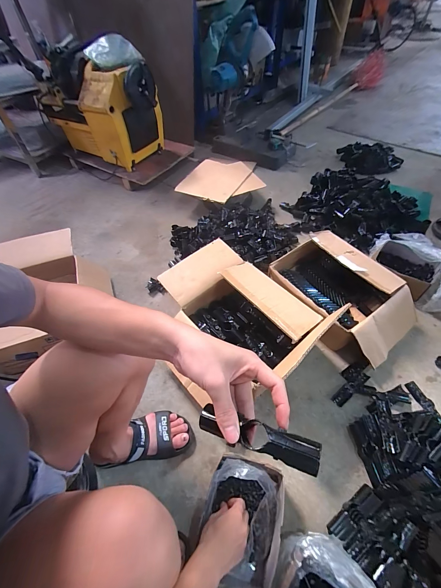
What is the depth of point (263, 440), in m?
0.28
